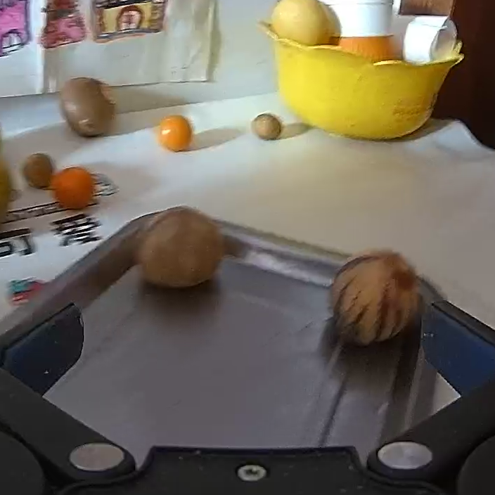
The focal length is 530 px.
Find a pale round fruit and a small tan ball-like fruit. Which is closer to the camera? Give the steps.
Pale round fruit: pixel (302, 19), depth ≈ 47.0 cm
Small tan ball-like fruit: pixel (181, 247), depth ≈ 29.1 cm
Compare the depths: 29.1 < 47.0
Answer: small tan ball-like fruit
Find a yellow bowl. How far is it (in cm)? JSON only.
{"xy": [349, 95], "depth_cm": 48.5}
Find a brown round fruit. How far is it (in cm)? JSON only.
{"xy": [36, 168], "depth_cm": 38.9}
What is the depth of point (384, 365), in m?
0.254
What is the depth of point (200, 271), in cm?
29.6
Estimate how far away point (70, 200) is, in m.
0.364
